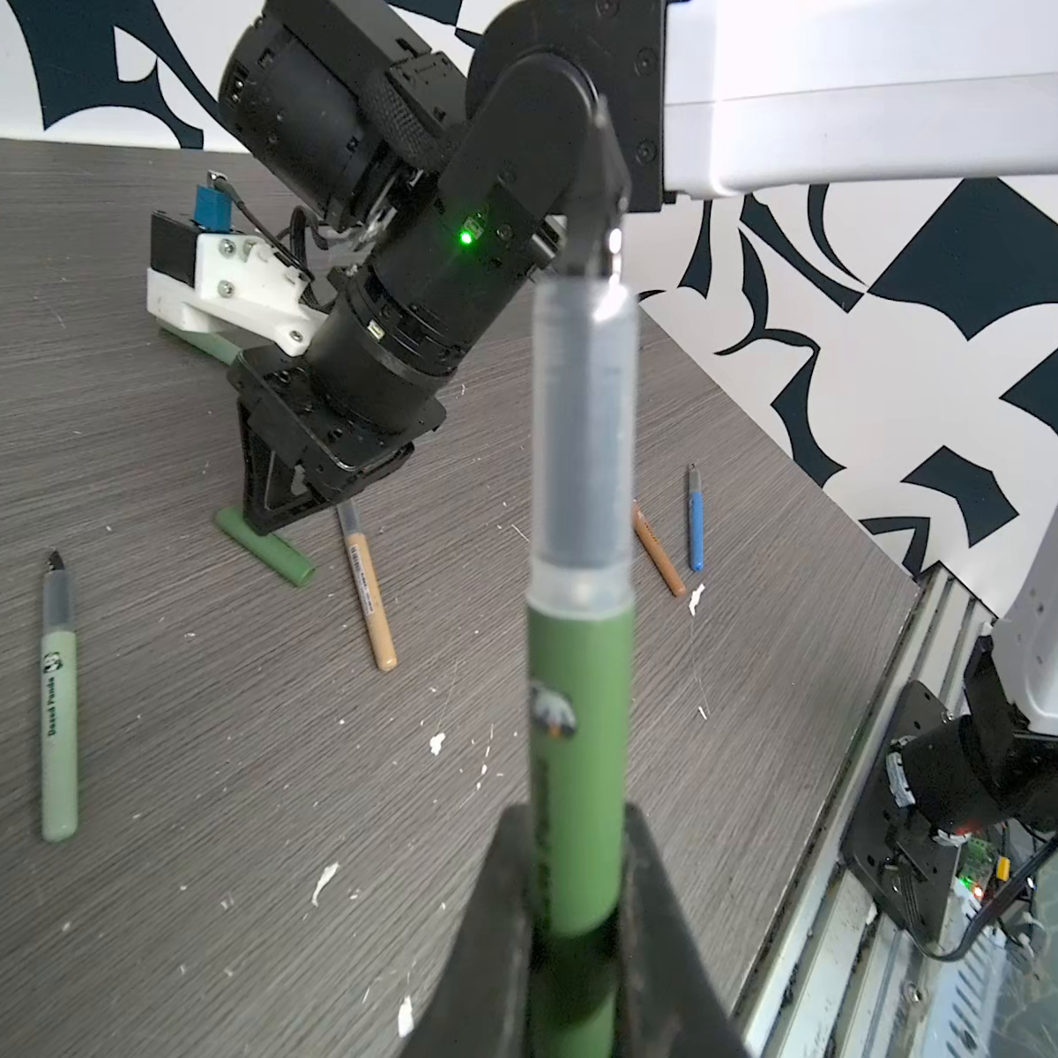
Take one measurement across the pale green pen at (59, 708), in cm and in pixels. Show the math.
True size ≈ 12.0 cm
Edges: (59, 555), (59, 841)
Size in the image = 841 − 555 = 286 px
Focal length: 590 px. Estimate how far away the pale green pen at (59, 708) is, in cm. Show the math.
Distance from the camera = focal length × true size ÷ size in the image = 590 × 12.0 ÷ 286 = 24.8 cm
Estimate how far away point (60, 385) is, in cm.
33.7
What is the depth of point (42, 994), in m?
0.205
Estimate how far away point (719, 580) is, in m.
0.493
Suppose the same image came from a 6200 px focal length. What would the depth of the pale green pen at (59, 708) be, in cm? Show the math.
Distance from the camera = focal length × true size ÷ size in the image = 6200 × 12.0 ÷ 286 = 260.1 cm
